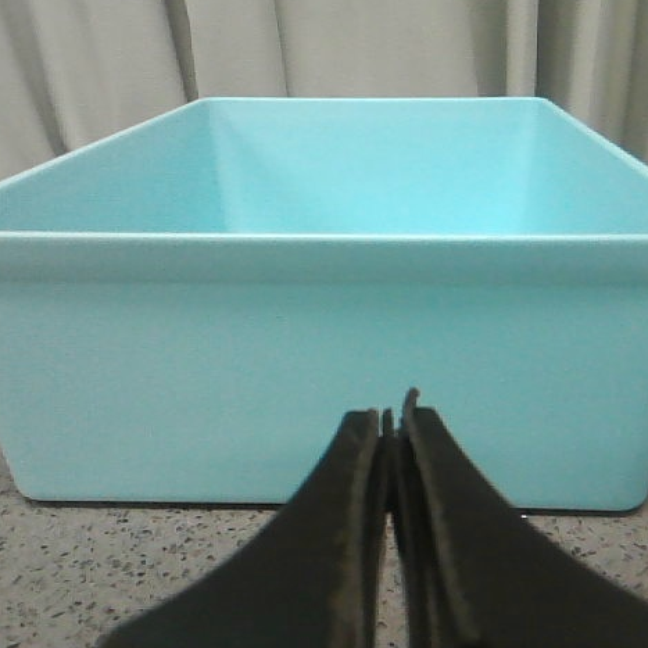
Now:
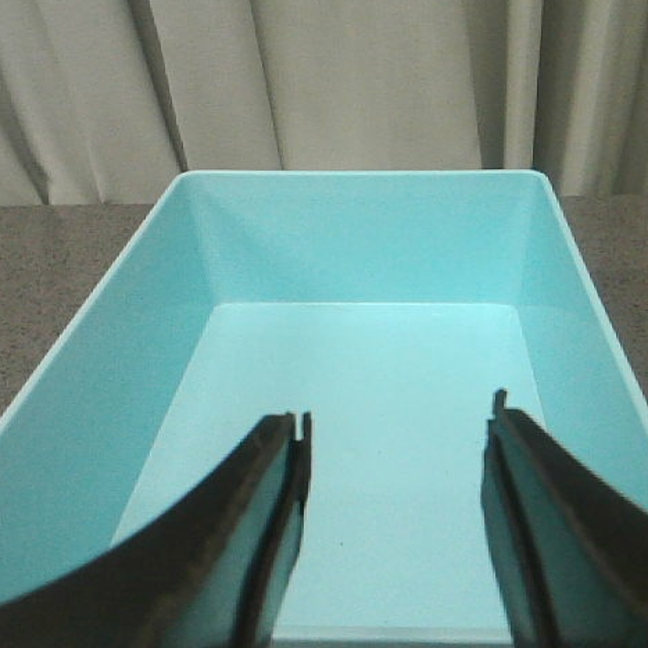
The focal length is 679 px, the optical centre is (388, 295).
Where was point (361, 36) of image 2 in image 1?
[373, 20]
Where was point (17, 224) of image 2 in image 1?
hidden
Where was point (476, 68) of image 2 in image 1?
[480, 55]
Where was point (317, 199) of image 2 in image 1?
[330, 124]
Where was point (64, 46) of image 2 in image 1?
[100, 21]
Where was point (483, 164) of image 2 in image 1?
hidden
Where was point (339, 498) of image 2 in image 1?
hidden
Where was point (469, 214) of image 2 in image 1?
[475, 140]
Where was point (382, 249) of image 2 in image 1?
[392, 177]
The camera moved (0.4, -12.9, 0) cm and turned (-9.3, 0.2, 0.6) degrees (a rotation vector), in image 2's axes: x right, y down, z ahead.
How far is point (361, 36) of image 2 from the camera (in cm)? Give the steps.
Same point in image 1: (373, 20)
Lens distortion: small
Corrected for the turn = (373, 20) rotated by (9.3, -0.2, -0.6) degrees = (366, -118)
Shift in y = -118 − 36 = -154 px
Pixels from centre = -118 − 295 = -413 px
Depth = (focal length × move down − pixels from centre × move ahead) / shift = (679 × (-12.9) − (-413) × 0) / (-154) = (-8759.1 − 0) / (-154) = -8759.1 / (-154) = 56.9 cm
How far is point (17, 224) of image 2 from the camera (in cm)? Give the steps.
Same point in image 1: hidden, so can't triangulate
Estimated depth ≈ 60.8 cm
